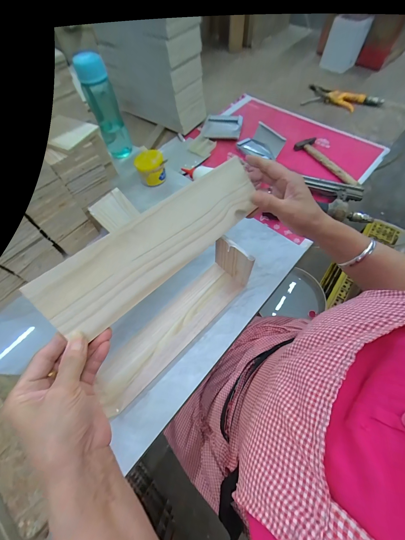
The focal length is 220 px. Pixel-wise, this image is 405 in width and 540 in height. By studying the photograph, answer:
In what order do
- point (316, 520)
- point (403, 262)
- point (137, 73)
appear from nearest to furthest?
point (316, 520)
point (403, 262)
point (137, 73)

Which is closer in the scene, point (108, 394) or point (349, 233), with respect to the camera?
point (349, 233)

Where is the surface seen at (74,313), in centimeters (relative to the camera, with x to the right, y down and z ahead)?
(-14.2, 4.9, 24.4)

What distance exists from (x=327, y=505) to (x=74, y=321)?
25.7 cm

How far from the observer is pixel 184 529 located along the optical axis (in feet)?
2.490

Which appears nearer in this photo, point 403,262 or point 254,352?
point 403,262

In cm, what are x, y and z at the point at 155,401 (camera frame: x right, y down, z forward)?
(-8.3, 22.9, 38.4)

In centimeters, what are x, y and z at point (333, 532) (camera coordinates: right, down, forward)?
(7.3, 14.8, 12.4)

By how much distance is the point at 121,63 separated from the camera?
715 millimetres

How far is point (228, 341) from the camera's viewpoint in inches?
16.76

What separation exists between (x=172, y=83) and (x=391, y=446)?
859 millimetres

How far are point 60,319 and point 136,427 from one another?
252 mm

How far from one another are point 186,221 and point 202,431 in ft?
1.292

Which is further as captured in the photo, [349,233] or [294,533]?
[349,233]

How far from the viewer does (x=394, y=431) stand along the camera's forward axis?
0.455ft

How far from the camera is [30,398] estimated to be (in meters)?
0.199

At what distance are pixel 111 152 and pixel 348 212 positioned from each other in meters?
0.696

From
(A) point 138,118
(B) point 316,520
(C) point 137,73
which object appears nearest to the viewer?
(B) point 316,520

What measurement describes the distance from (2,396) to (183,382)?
0.866 feet

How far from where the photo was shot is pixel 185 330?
43.2 centimetres

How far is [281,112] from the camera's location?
2.848 feet

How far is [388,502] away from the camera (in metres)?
0.117

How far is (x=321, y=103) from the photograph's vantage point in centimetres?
85.1
